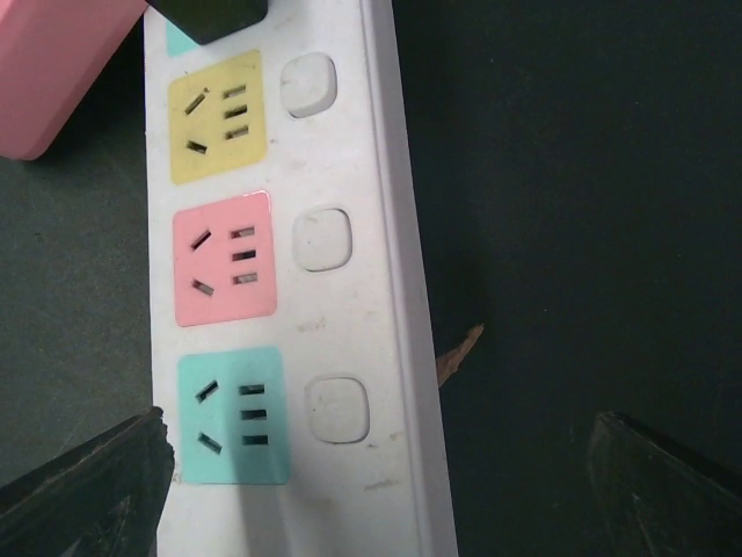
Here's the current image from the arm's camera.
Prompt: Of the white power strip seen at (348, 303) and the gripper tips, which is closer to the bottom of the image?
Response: The gripper tips.

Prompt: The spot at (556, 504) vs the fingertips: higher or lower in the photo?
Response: Lower.

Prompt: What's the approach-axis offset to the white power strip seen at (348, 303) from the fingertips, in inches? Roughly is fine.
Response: 1 inch.

